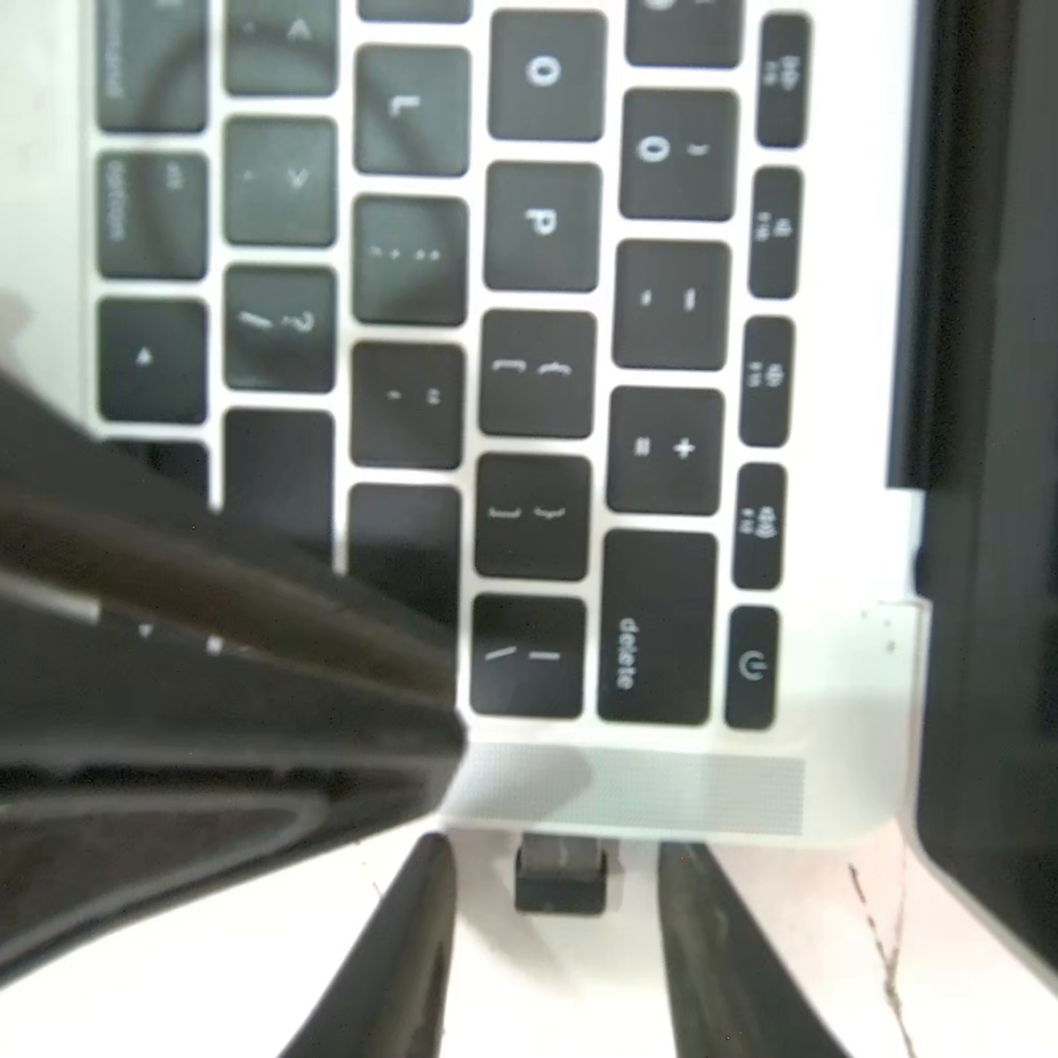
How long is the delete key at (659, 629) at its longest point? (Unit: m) Roughly 0.026 m at its longest.
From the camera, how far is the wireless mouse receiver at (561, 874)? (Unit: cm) It's roughly 9.3 cm from the lens.
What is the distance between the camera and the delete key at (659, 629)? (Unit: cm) Its depth is about 8.8 cm.
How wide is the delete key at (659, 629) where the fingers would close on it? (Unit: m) I'd put it at 0.016 m.
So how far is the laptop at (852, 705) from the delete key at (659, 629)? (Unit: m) My estimate is 0.031 m.
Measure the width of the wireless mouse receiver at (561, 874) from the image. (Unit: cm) About 1.4 cm.
